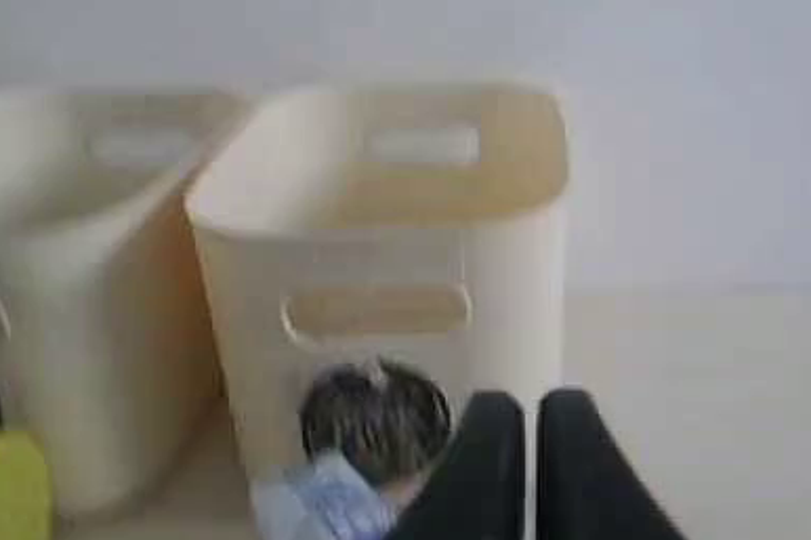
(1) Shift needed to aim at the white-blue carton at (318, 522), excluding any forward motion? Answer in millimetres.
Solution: Left by 86 mm, down by 193 mm
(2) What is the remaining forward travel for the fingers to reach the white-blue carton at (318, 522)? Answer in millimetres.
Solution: 235 mm
